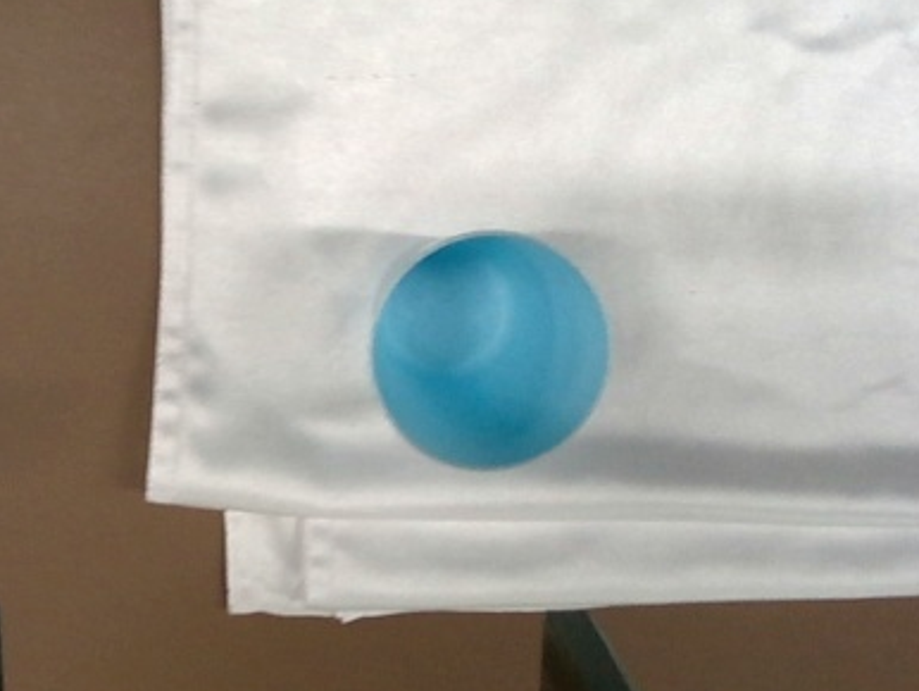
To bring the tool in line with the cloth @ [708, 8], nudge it right.
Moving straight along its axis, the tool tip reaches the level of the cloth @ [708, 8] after 0.205 meters.
